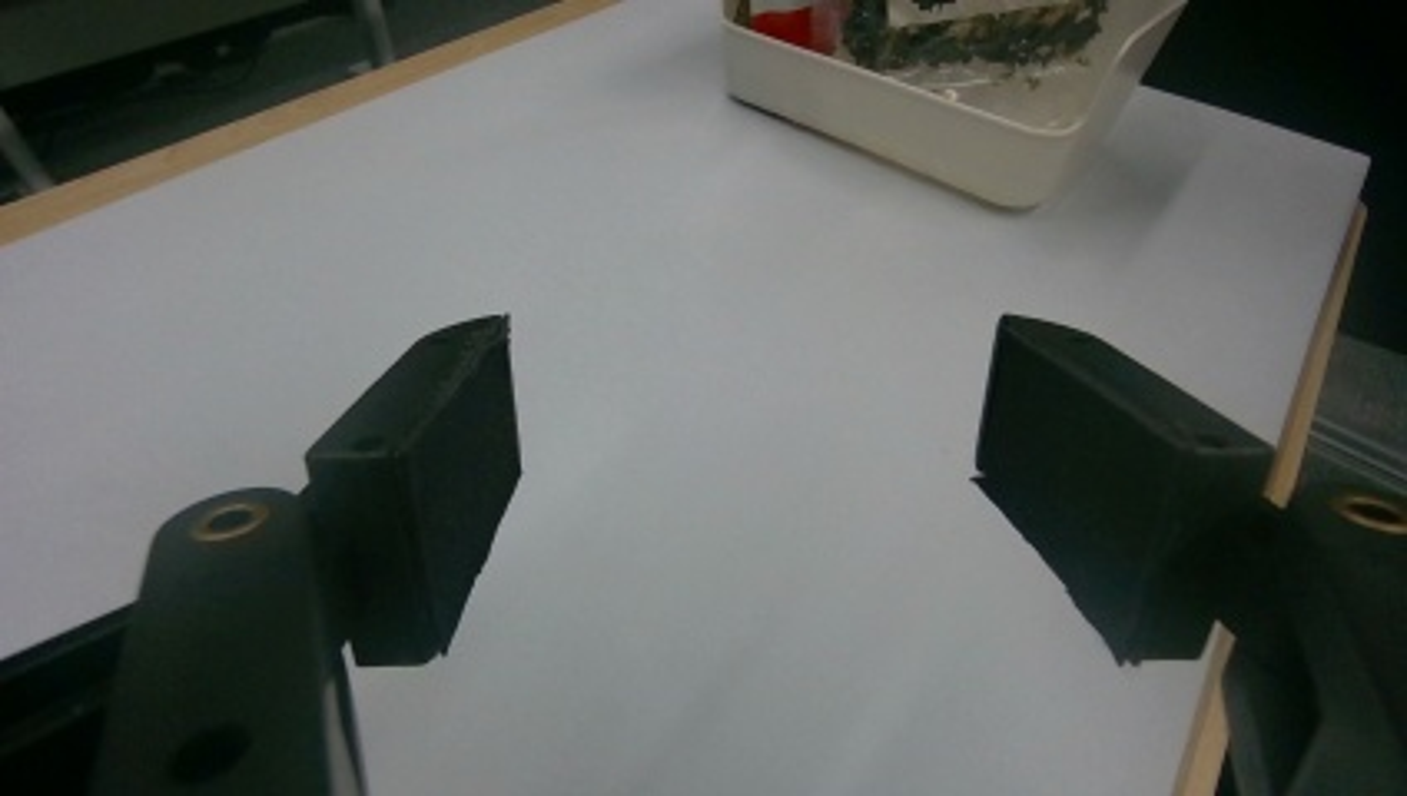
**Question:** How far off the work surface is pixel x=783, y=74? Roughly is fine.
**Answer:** around 34mm

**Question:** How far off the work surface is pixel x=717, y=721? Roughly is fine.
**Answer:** around 0mm

